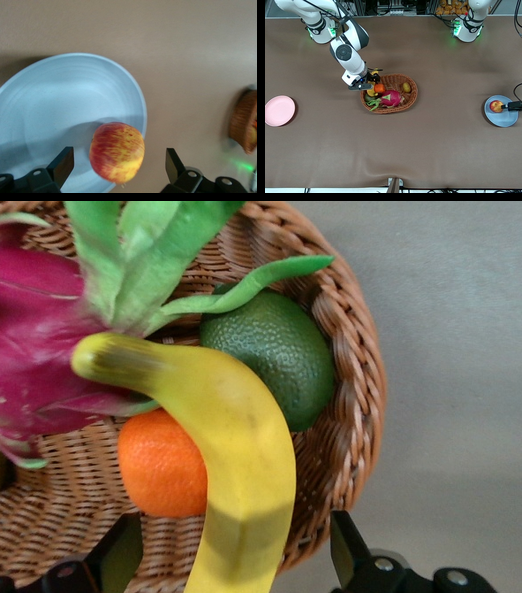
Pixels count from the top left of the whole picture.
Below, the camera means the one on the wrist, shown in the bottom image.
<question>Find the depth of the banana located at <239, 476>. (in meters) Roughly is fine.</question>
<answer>around 0.13 m</answer>
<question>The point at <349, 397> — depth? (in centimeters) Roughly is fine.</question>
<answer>around 17 cm</answer>
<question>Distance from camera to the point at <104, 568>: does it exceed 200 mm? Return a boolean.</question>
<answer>false</answer>
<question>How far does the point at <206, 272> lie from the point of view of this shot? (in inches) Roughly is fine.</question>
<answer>around 8 in</answer>
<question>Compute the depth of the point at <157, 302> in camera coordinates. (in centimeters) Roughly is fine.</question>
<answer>around 14 cm</answer>
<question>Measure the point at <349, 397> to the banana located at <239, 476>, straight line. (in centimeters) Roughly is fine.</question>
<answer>around 7 cm</answer>
